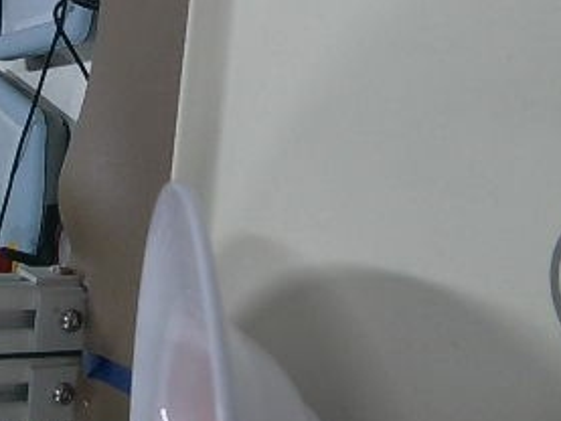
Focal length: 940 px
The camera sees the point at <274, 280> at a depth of 11.7 inches.
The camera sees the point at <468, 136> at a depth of 9.2 inches.
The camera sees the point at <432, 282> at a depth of 9.5 inches.
